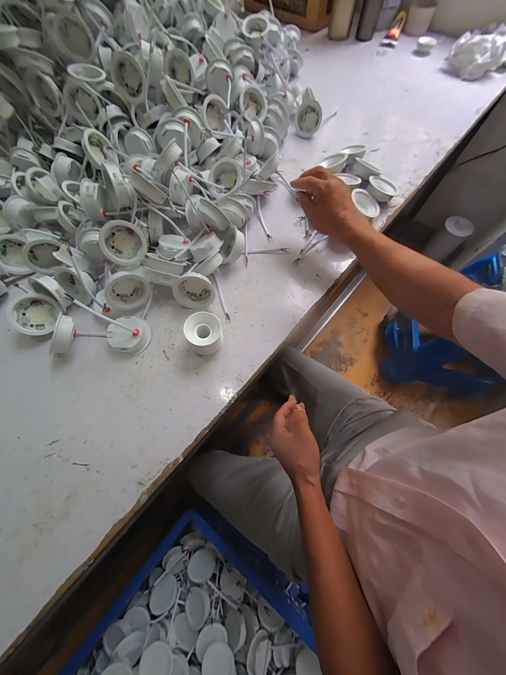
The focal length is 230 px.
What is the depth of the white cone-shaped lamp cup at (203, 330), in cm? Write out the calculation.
Edges: (203, 311), (203, 355)
Real span ≈ 7.3 cm
Span in the image = 355 − 311 = 44 px
Distance = focal length × real span / span in the image = 230 × 7.3 / 44 = 38.2 cm
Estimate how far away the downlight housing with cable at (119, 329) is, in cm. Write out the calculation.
Edges: (67, 298), (148, 326)
Real span ≈ 14.0 cm
Span in the image = √((148 − 67)² + (326 − 298)²) = 86 px
Distance = focal length × real span / span in the image = 230 × 14.0 / 86 = 37.4 cm
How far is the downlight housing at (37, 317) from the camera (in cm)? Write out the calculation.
Edges: (6, 312), (61, 312)
Real span ≈ 9.8 cm
Span in the image = 61 − 6 = 55 px
Distance = focal length × real span / span in the image = 230 × 9.8 / 55 = 41.0 cm
